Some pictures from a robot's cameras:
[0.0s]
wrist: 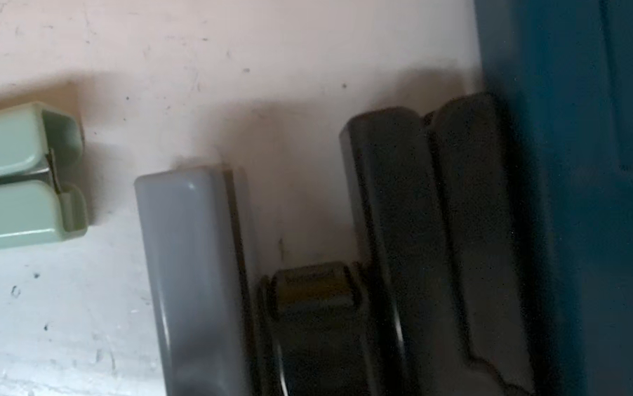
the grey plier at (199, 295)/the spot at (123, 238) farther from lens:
spot at (123, 238)
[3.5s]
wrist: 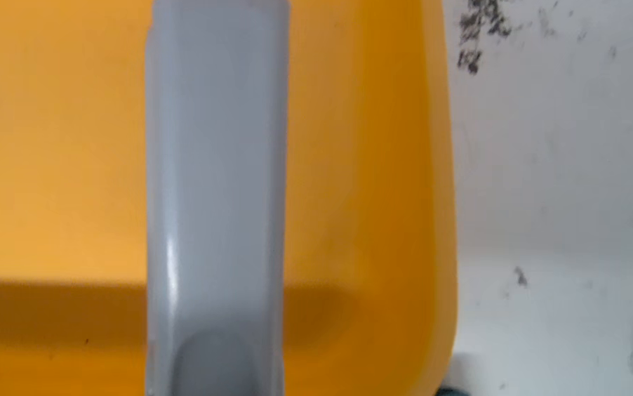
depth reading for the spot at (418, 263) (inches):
7.3
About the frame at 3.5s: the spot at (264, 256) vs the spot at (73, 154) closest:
spot at (264, 256)
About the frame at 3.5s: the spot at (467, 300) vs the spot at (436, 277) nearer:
spot at (436, 277)
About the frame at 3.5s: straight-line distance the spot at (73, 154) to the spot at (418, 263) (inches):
6.8
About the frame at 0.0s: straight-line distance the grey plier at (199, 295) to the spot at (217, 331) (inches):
0.3
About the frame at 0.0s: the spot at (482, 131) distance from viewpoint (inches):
4.8
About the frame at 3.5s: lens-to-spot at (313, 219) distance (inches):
9.2
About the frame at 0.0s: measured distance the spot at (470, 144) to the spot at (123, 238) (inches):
4.0
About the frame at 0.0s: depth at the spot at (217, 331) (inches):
4.2
